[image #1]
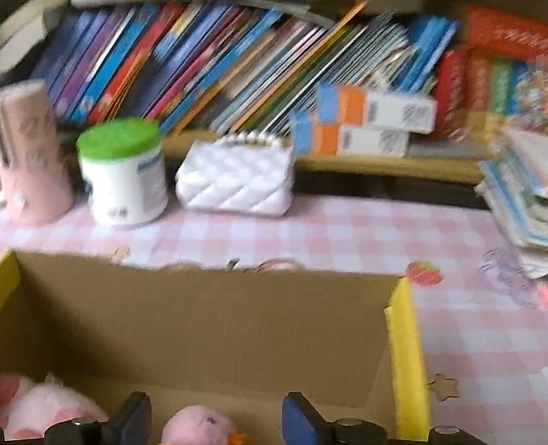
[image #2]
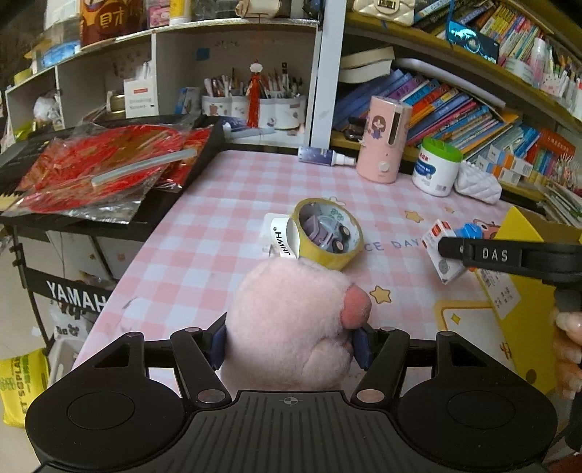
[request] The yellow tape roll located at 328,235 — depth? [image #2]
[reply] Roughly 11.6 inches.
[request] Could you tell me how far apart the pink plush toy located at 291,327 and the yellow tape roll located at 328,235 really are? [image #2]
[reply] Roughly 7.7 inches.
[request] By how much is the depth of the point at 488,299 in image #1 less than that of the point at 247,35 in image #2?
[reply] 8.7 inches.
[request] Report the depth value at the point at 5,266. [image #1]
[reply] Roughly 9.3 inches.
